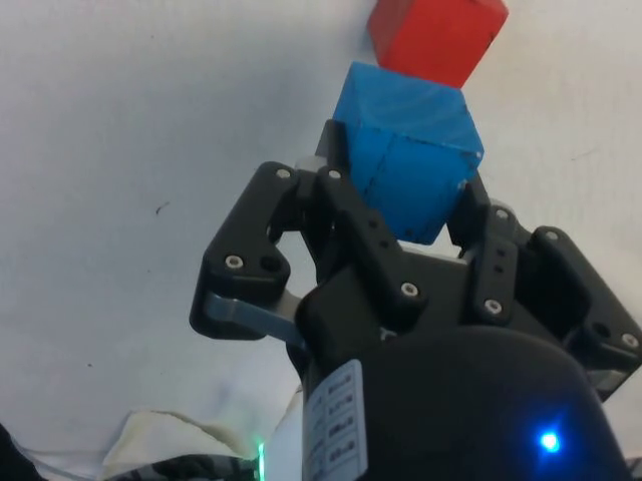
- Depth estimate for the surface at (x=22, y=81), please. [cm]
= 36.2
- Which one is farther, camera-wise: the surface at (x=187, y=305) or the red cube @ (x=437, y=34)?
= surface at (x=187, y=305)
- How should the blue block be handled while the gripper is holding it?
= Keep a steady, even grip on opposite sides of the block so that it does not slip or rotate.
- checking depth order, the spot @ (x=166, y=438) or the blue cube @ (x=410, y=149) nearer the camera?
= blue cube
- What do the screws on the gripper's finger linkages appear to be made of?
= Metal
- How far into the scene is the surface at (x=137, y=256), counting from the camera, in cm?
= 46.9
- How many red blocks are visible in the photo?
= One red block
